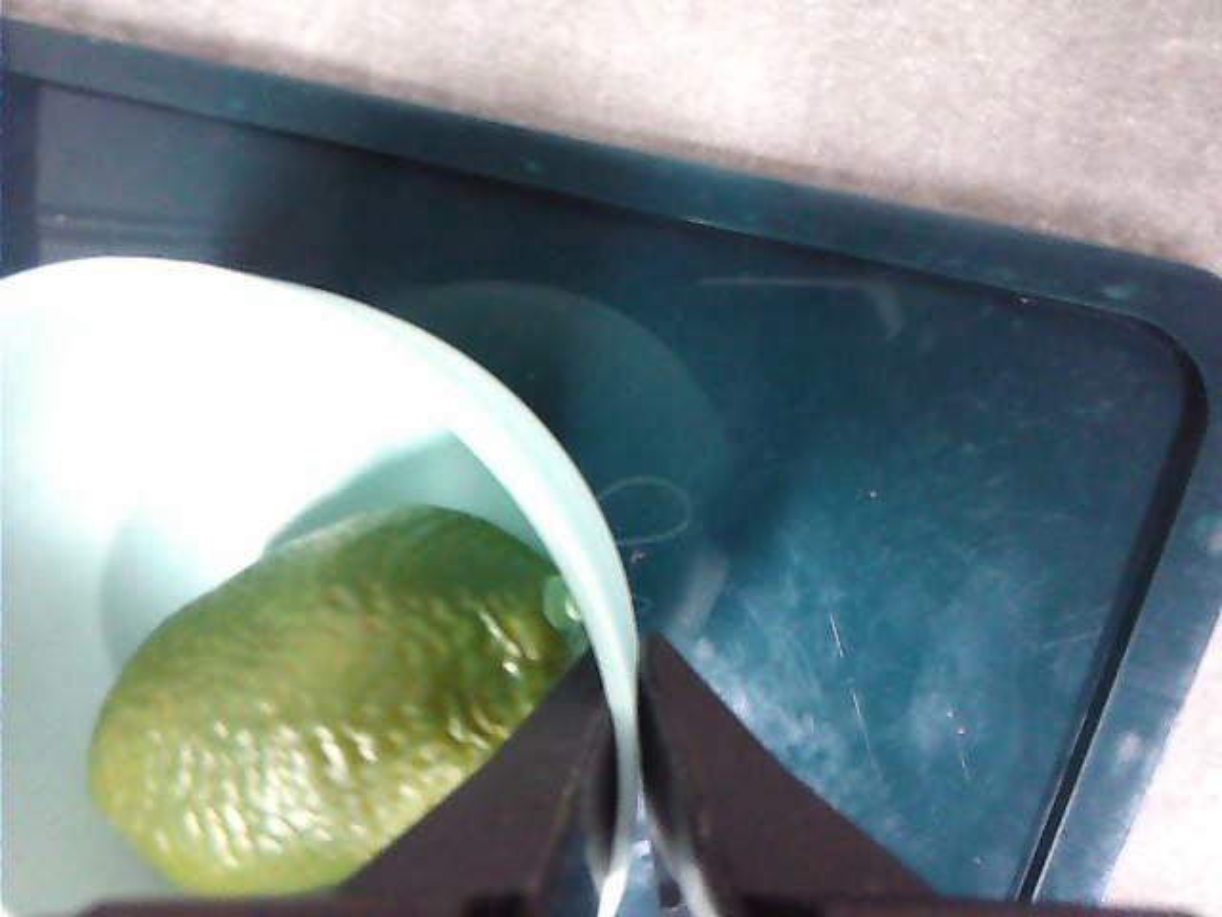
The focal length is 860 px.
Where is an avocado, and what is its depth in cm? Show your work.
Position in the image: (335, 709)
Opposite edges: (139, 850), (510, 535)
Apparent span = √((510 - 139)² + (850 - 535)²) = 487 px
Physical span ≈ 6.8 cm
Distance from the camera = focal length × physical span / apparent span = 860 × 6.8 / 487 = 12.0 cm
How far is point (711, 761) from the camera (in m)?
0.09
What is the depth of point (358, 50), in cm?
15.6
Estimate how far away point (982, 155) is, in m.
0.14
